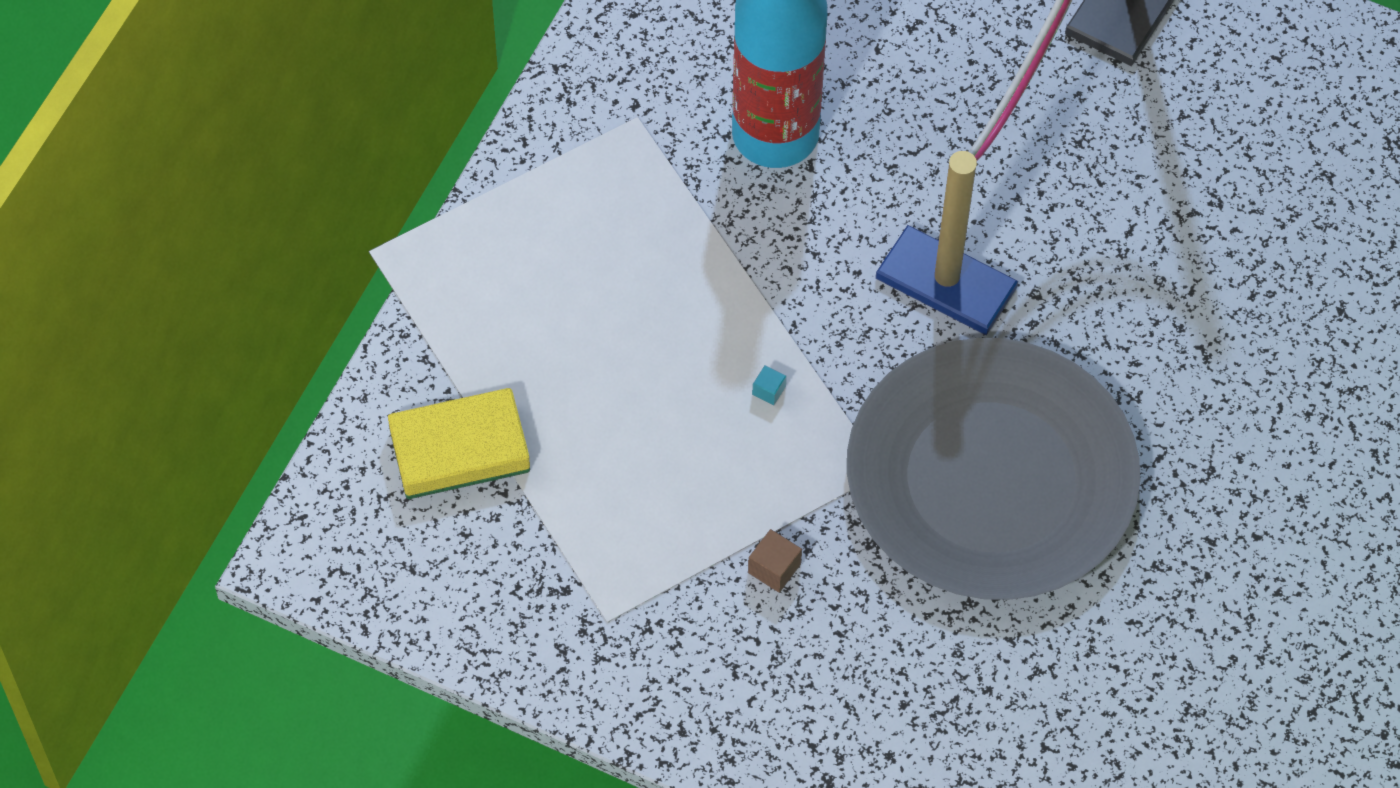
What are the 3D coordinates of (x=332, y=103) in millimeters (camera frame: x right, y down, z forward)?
(-362, -286, 3433)

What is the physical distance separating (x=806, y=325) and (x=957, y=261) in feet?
0.46

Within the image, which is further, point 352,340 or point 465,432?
point 352,340

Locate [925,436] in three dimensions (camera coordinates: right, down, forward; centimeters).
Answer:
(18.6, 3.5, 287.1)

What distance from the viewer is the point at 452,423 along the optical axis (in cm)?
284.7

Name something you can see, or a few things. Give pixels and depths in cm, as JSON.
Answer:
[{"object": "plate", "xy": [993, 468], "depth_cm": 285.8}, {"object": "sponge", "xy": [459, 443], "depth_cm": 283.8}]

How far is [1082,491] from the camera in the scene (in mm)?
2846

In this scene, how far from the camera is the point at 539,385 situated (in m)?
2.90

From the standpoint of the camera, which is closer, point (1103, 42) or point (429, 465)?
point (429, 465)

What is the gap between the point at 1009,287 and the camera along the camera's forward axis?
2928mm

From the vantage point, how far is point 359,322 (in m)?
3.75

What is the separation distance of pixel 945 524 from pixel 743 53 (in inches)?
16.58

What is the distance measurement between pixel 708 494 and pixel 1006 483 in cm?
24.4

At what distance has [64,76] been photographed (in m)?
2.85

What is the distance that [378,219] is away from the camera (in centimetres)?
371.5

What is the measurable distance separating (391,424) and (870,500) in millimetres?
395

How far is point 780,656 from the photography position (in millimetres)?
2784
